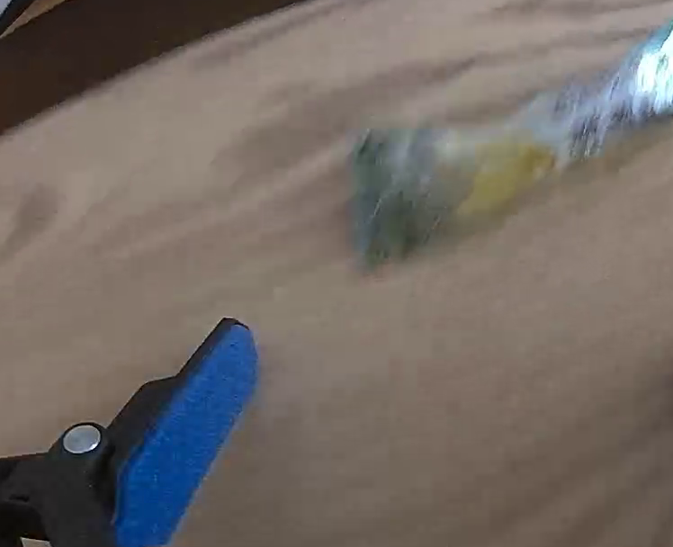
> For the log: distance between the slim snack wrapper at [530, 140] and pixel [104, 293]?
119 mm
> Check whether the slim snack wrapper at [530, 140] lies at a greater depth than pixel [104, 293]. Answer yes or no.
No
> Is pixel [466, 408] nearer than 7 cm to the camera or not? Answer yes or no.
No
